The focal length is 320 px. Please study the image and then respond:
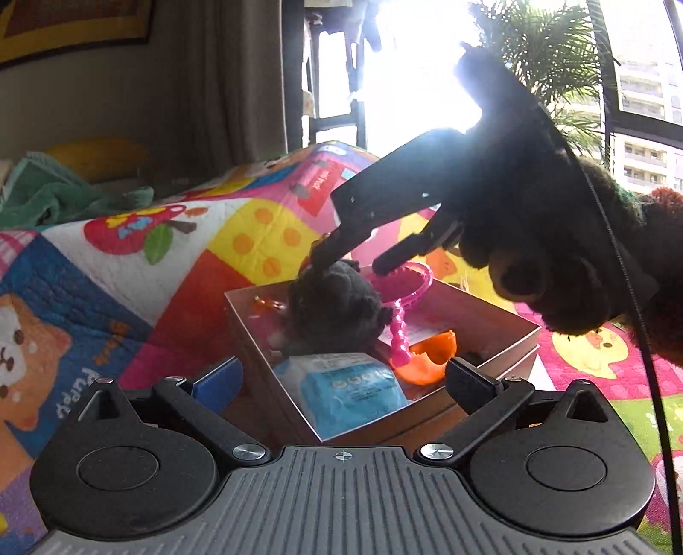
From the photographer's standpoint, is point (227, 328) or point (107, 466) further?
point (227, 328)

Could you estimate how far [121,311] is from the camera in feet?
0.856

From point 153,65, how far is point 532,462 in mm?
1263

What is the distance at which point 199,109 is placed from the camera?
2.354ft

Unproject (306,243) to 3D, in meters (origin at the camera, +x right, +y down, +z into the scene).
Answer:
(-0.043, -0.046, 0.371)

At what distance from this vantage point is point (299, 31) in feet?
2.725

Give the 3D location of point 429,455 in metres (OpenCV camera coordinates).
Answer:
(0.019, 0.038, 0.061)

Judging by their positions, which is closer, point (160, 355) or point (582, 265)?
point (582, 265)

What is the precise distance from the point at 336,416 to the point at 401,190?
12.9 cm

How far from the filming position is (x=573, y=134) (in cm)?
130.0

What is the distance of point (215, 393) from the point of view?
0.364 ft

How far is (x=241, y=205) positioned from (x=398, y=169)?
9.35 inches

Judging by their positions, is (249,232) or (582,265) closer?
(582,265)

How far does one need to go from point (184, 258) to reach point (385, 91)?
2.664 meters

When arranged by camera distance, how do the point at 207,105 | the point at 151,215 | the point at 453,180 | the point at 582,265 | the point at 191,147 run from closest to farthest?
the point at 582,265 < the point at 453,180 < the point at 151,215 < the point at 207,105 < the point at 191,147

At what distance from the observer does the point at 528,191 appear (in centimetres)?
12.5

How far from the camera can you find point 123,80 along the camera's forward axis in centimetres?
71.2

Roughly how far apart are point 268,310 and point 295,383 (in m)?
0.093

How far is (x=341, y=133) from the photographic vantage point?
280.1 cm

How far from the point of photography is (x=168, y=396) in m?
0.082

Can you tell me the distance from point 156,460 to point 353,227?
15.7 centimetres

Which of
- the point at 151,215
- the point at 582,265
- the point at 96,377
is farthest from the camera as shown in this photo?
the point at 151,215

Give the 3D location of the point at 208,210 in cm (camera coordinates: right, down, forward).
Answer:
(-15.1, -8.0, 33.0)
